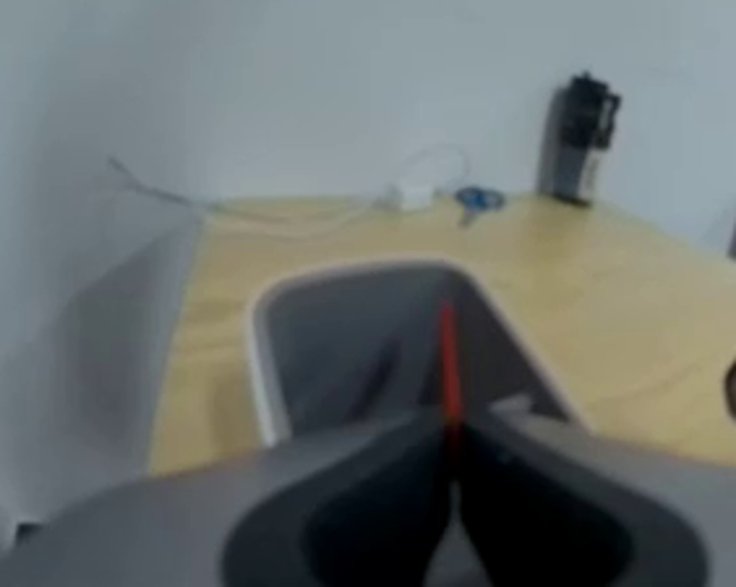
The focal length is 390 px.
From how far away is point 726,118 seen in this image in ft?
1.988

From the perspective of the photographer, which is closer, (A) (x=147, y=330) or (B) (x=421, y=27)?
(B) (x=421, y=27)

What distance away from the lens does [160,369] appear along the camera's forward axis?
1.874 ft

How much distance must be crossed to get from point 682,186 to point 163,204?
0.970 meters

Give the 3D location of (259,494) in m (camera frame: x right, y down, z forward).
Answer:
(-0.018, 0.033, 0.063)

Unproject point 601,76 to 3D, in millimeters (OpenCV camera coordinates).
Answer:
(368, -341, 492)

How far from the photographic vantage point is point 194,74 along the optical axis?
15.23 inches

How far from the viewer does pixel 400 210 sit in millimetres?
453

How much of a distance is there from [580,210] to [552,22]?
0.286m

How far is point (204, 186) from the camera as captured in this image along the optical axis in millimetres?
458

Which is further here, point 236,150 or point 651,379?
point 236,150

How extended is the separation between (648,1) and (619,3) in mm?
75

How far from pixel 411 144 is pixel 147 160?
325 mm

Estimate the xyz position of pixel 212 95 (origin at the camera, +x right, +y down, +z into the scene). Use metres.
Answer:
(-0.183, -0.215, 0.404)

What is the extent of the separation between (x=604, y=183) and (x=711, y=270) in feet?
1.036

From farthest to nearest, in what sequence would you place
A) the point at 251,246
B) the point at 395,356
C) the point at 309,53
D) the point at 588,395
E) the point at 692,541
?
the point at 309,53 > the point at 251,246 > the point at 588,395 > the point at 395,356 > the point at 692,541

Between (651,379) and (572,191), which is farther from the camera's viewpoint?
(572,191)

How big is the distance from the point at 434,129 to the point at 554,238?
216 mm

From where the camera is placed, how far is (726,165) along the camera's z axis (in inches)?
26.92

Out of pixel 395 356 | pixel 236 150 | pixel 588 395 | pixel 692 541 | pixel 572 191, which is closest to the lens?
pixel 692 541

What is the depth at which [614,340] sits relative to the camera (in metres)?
0.255

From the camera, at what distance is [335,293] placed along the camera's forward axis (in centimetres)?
15.4

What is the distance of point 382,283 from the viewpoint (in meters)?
0.158
